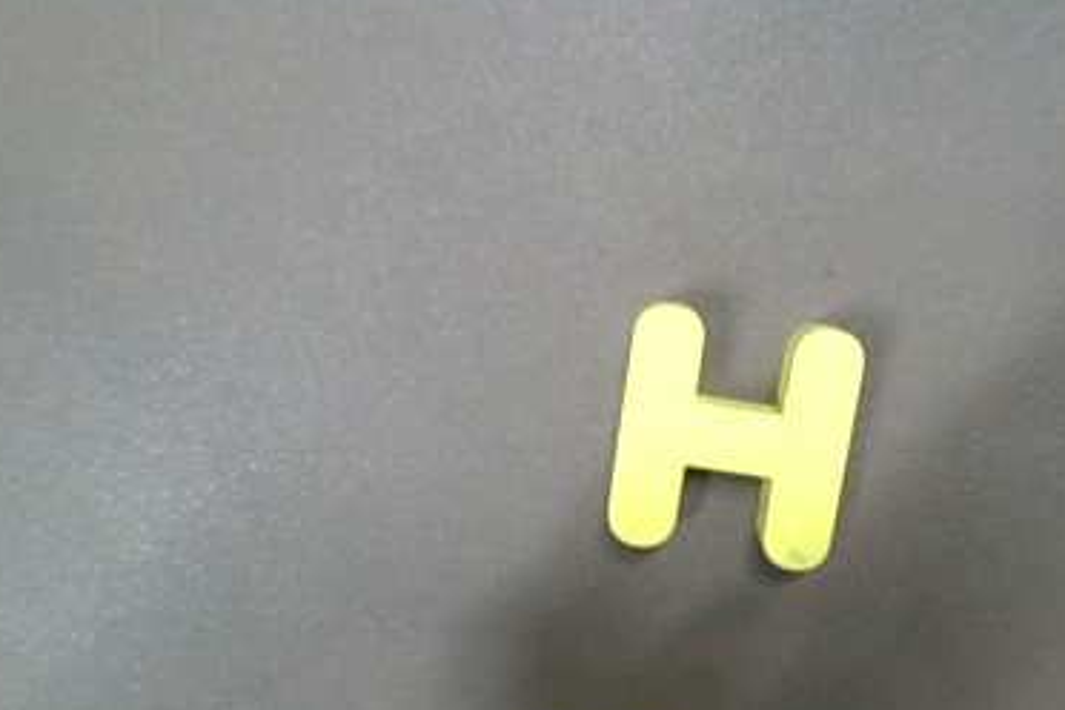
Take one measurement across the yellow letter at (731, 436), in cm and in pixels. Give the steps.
Real size ≈ 2.9 cm
Endpoints: (623, 419), (846, 454)
Apparent size = sqrt((846 - 623)^2 + (454 - 419)^2) = 226 px
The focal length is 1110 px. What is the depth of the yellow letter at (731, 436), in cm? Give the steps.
Distance from the camera = focal length * real size / apparent size = 1110 * 2.9 / 226 = 14.2 cm
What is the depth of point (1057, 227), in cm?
14.4
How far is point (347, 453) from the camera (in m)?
0.15
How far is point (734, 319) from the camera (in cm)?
14.8
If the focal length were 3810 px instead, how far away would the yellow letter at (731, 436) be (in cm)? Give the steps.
Distance from the camera = focal length * real size / apparent size = 3810 * 2.9 / 226 = 48.9 cm
